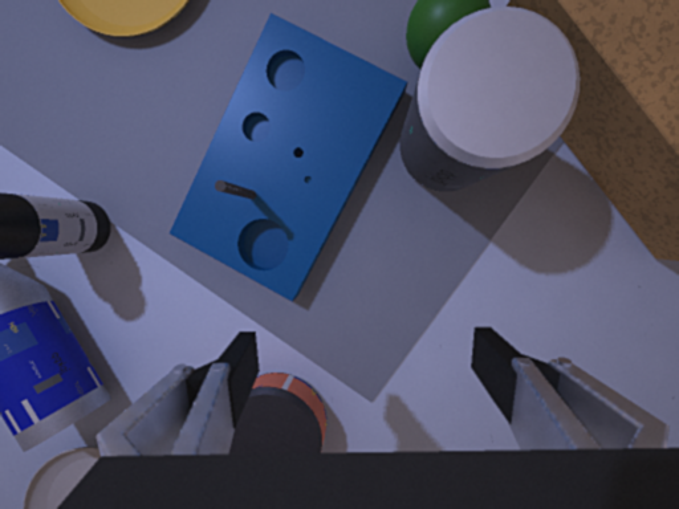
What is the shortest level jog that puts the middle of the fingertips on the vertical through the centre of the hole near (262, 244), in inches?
3.8
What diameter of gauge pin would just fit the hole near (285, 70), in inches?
1.2
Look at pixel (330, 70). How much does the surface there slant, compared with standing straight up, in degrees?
90
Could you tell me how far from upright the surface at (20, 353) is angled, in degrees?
46
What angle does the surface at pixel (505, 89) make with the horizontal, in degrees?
0
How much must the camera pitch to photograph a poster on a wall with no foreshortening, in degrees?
83
